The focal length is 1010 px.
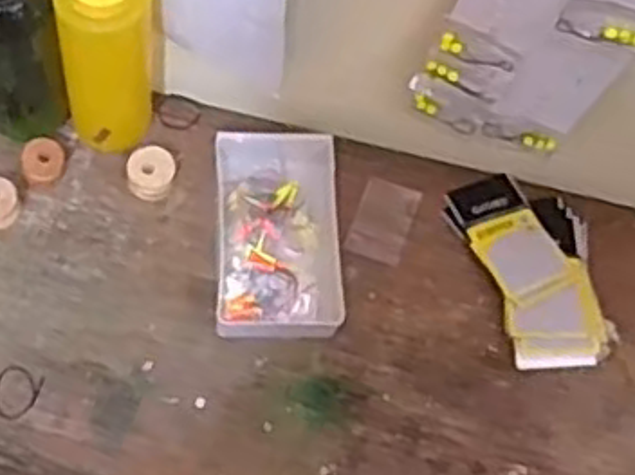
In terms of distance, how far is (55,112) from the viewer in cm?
70.0

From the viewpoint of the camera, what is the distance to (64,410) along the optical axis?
660 mm

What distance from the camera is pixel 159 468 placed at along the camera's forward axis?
2.156 ft

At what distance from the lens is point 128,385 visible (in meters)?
0.67

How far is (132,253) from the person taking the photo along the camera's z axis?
0.70 meters

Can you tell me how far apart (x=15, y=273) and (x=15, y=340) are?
0.150 ft

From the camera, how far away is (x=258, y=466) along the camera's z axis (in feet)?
2.19

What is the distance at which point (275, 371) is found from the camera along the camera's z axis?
68.6 cm

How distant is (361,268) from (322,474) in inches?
5.48

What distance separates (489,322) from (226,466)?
8.03 inches

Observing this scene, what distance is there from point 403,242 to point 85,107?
0.793 ft

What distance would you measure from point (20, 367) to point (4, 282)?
0.06m

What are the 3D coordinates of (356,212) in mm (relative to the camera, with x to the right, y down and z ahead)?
(27, -19, 733)

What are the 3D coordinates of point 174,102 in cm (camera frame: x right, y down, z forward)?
(-10.8, -10.1, 74.7)

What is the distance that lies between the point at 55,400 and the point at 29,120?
0.633 ft

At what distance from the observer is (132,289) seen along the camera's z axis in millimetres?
694

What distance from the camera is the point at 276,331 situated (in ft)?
2.27

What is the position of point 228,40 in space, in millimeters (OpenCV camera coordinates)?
(-56, -123, 621)
